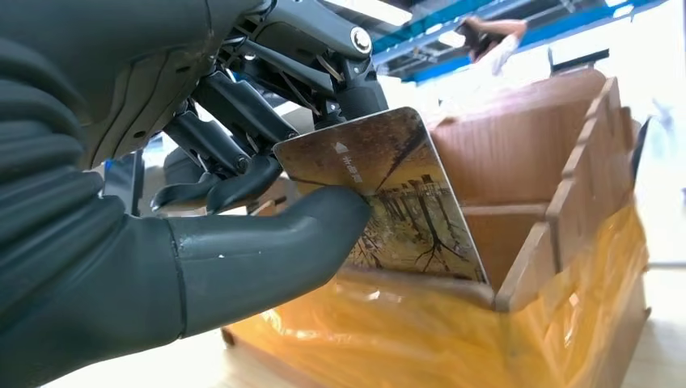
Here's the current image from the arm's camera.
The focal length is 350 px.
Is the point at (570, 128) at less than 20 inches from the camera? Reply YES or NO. YES.
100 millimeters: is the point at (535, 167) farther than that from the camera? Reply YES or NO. YES.
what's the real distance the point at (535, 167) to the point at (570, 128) 2.3 centimeters.
